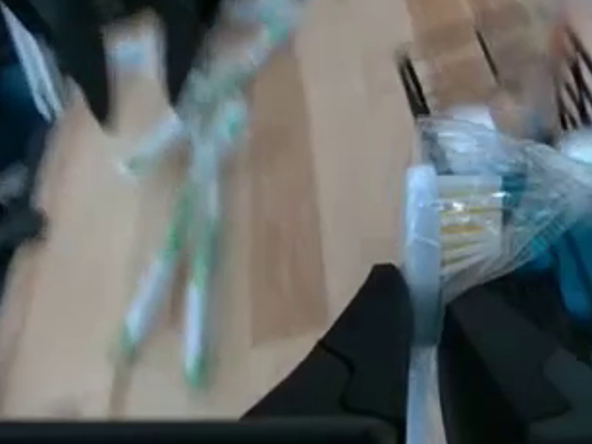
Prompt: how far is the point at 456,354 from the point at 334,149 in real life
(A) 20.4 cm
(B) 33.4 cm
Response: (B)

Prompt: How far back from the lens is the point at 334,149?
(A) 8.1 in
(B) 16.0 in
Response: (B)

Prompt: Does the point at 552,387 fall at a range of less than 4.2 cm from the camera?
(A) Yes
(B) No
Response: (B)

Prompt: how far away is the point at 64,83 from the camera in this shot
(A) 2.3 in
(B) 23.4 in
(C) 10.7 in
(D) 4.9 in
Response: (B)

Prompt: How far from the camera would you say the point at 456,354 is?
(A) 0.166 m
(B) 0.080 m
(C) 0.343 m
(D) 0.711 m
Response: (B)

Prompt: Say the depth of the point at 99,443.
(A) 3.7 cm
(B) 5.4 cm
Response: (A)

